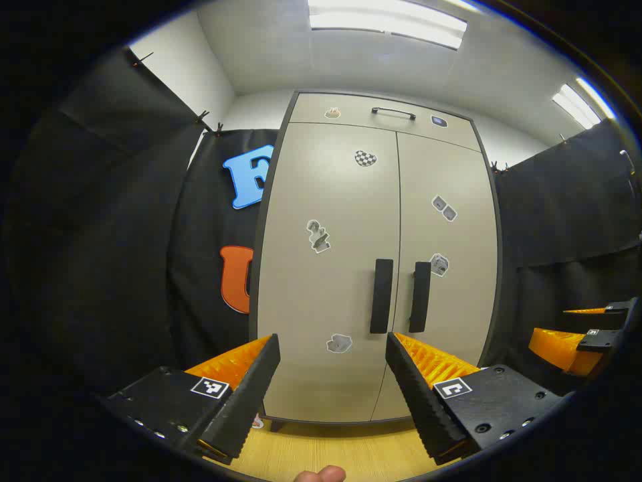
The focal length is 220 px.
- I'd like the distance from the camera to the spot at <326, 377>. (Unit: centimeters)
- I'd estimate 31.3 cm.
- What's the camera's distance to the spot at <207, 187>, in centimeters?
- Its depth is about 82.0 cm.
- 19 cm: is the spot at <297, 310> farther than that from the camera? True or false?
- True.
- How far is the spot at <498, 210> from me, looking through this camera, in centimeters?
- Estimated at 34.8 cm.
